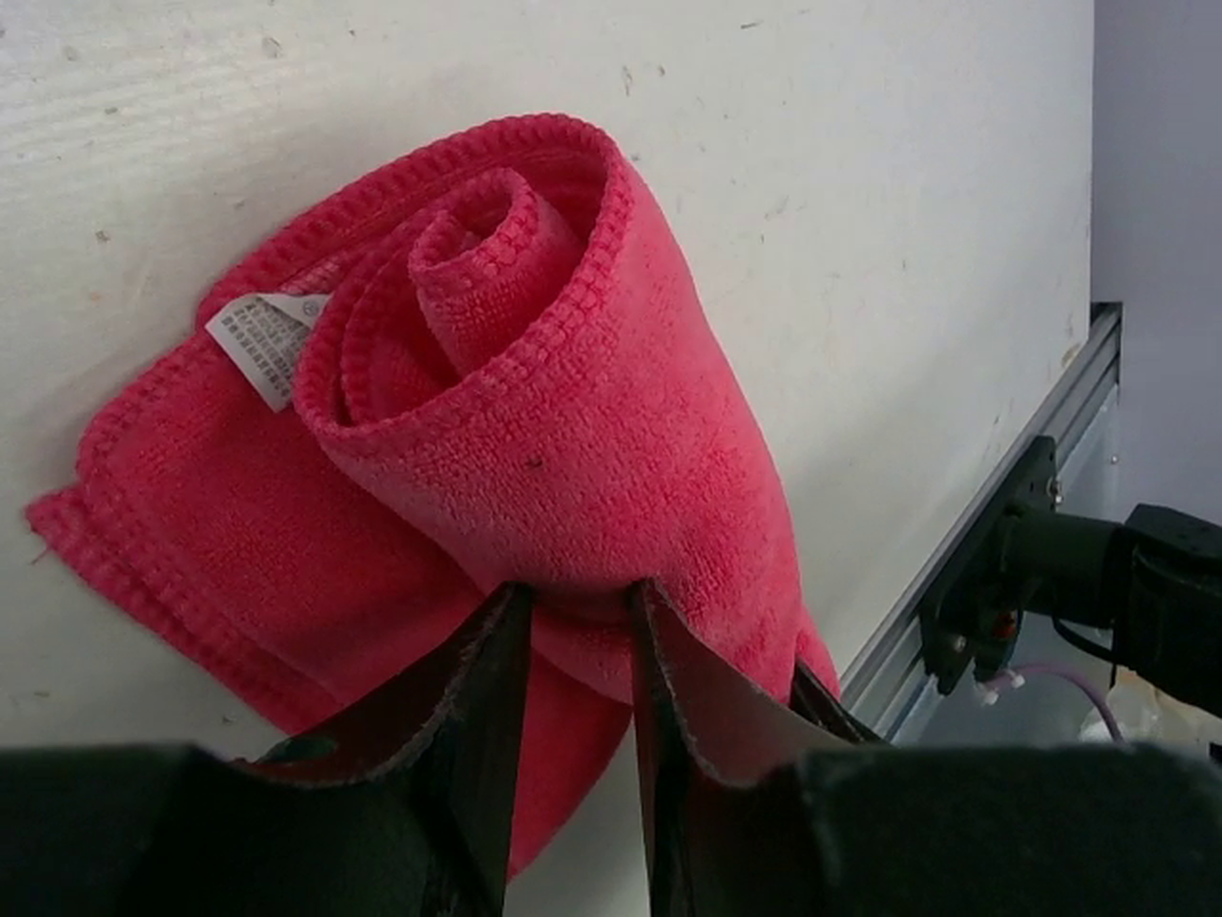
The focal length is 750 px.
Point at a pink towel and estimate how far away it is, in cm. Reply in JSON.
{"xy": [520, 402], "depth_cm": 11.2}
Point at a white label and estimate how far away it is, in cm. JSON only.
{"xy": [260, 329], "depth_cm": 13.4}
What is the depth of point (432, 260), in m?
0.12
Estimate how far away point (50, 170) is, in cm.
11.8
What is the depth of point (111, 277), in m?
0.13
